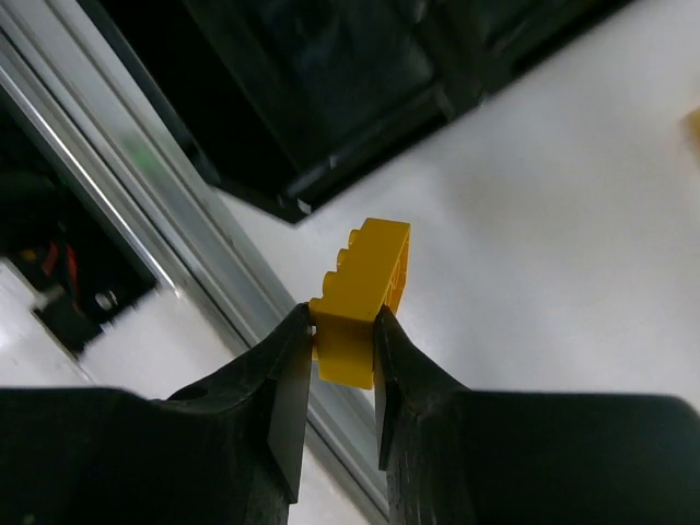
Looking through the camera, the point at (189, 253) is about 0.31 m away.
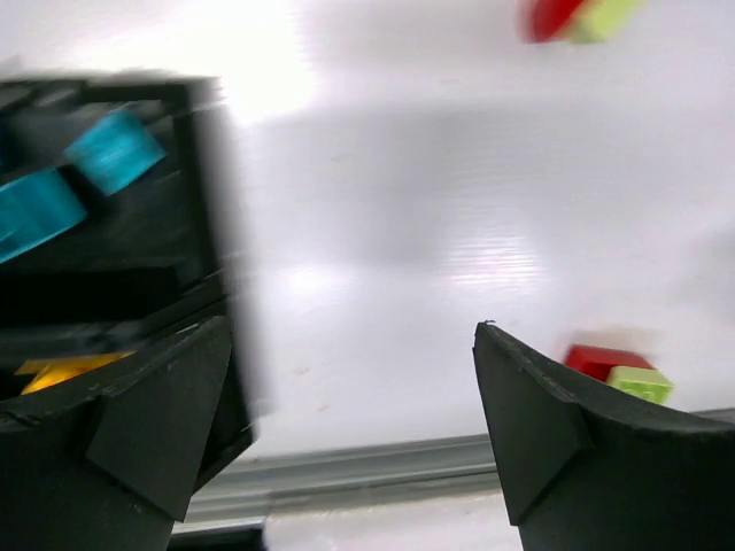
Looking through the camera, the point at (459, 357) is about 0.35 m away.
